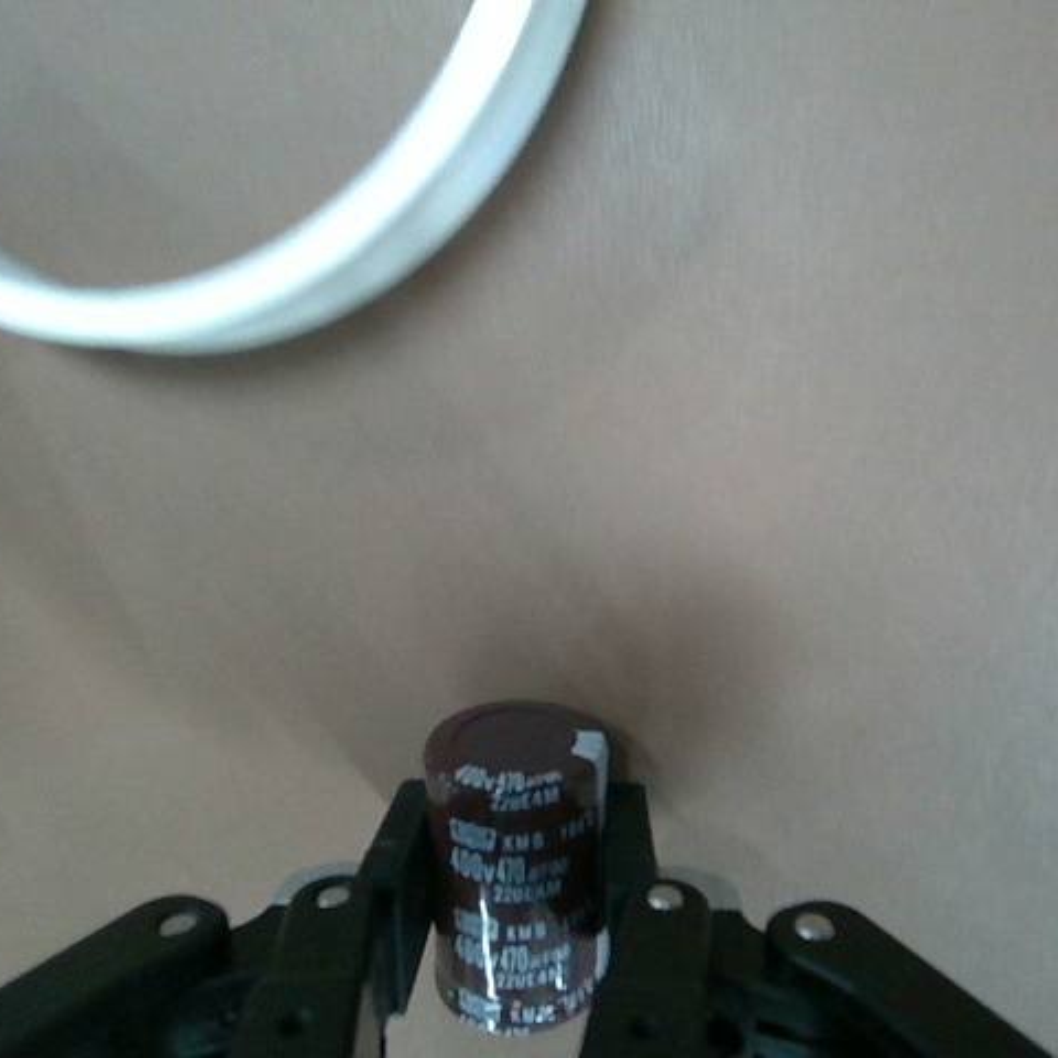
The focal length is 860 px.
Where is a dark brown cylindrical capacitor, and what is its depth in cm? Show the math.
Pixel: (514, 770)
Opposite edges: (439, 868), (598, 868)
Span in the image = 598 - 439 = 159 px
True span ~ 2.5 cm
Depth = focal length * true span / span in the image = 860 * 2.5 / 159 = 13.5 cm
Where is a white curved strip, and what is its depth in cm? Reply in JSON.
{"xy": [450, 153], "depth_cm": 12.7}
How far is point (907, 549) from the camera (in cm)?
14.3
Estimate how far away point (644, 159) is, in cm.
14.1
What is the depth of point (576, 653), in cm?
15.7
